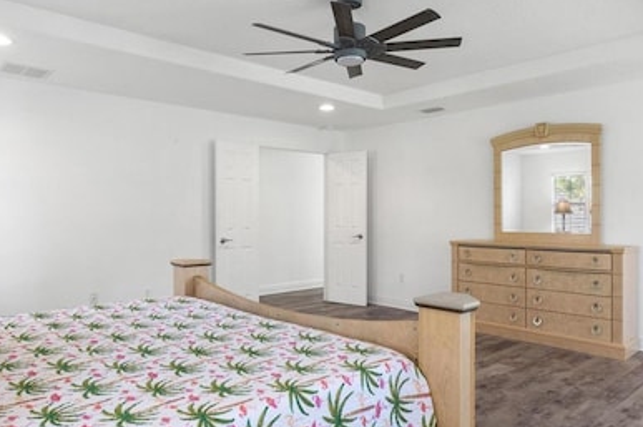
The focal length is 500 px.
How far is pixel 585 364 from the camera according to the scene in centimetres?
405

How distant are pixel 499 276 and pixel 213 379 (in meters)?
3.89

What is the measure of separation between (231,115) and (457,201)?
285cm

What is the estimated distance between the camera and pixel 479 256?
514cm

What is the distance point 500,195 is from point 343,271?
240 cm

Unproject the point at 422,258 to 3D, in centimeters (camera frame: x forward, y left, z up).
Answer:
(625, -126, -56)

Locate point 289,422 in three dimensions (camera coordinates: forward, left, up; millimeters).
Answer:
(1578, 98, -654)

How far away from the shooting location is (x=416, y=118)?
243 inches

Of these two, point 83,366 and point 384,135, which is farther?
point 384,135

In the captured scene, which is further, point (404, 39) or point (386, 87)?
point (386, 87)

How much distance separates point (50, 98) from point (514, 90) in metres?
4.35

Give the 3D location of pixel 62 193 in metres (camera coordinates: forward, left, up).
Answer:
(4.73, 2.42, 0.19)

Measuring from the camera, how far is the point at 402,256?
21.3ft

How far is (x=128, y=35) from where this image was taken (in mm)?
3715

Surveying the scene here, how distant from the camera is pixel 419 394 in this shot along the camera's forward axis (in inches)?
76.0

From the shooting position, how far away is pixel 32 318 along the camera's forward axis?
2.77 meters

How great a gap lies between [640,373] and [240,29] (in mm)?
3976

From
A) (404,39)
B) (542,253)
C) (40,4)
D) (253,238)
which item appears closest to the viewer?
(40,4)

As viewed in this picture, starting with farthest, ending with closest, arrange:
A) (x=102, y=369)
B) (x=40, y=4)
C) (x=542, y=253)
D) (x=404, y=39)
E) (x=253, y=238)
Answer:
(x=253, y=238), (x=542, y=253), (x=404, y=39), (x=40, y=4), (x=102, y=369)

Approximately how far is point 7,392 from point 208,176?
14.0ft

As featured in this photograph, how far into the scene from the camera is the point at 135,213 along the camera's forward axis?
5.21 meters

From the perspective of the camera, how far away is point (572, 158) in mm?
4867

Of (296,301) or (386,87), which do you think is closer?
(386,87)
